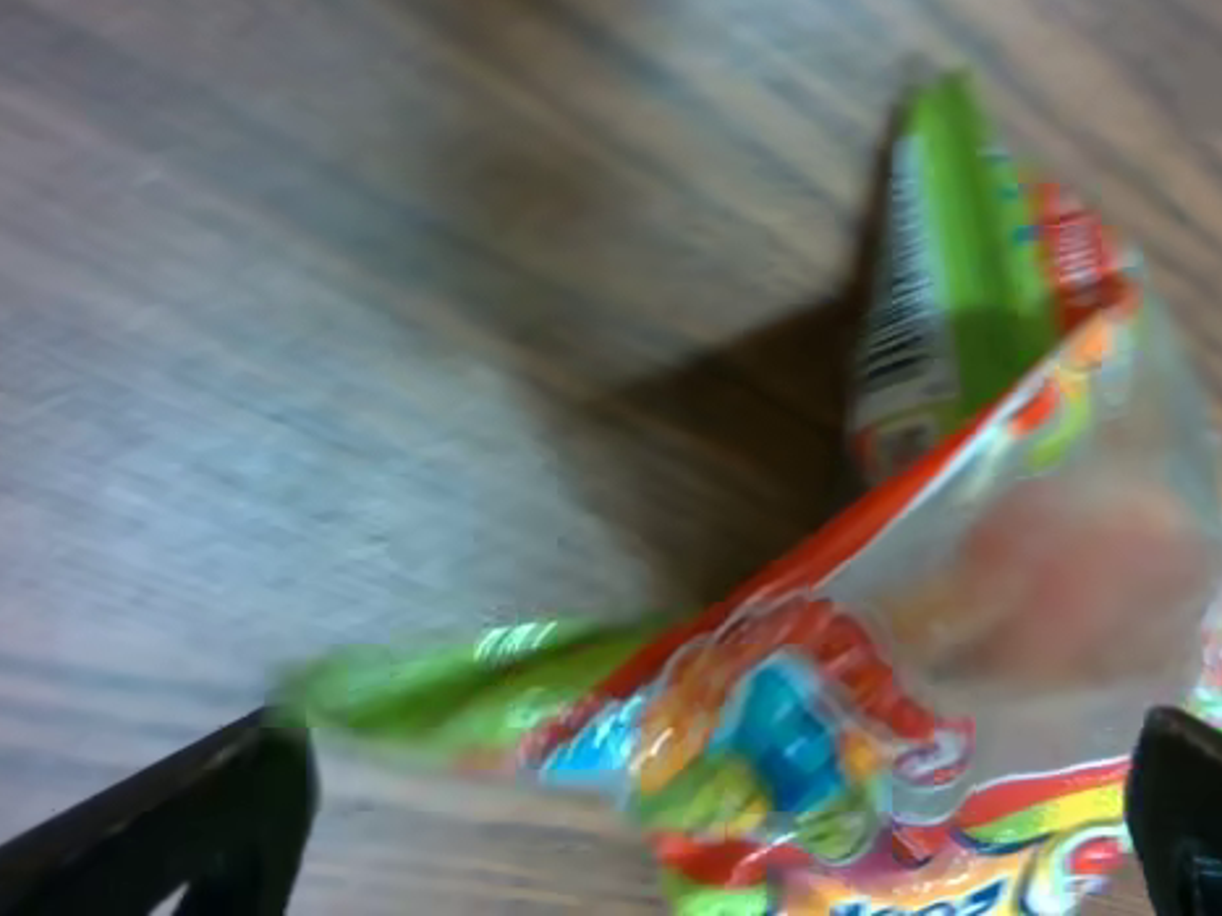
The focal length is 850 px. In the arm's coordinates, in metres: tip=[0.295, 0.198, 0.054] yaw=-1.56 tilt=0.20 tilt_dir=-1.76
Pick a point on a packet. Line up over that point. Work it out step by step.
Packet: at (856, 736)
Going straight down, the gripper lands at: (650, 488)
Gap right in the picture: about 0.024 m
Gap up in the picture: about -0.019 m
Picture right, in the arm's axes = (cos(yaw), sin(yaw)) = (cos(-1.56), sin(-1.56)) = (0.011, -1.000)
Picture up, in the arm's axes = (-sin(yaw), cos(yaw)) = (1.000, 0.011)
Move = gap right * picture right + gap up * picture up = 0.024 * (0.011, -1.000) + (-0.019) * (1.000, 0.011) = (-0.019, -0.024) m
New position = tip + move = (0.295, 0.198) + (-0.019, -0.024) = (0.276, 0.174) m
Length of the move = sqrt((-0.019)^2 + (-0.024)^2) = 0.031 m
Already lined up (within 0.02 m)? 0.031 >= 0.02, so no
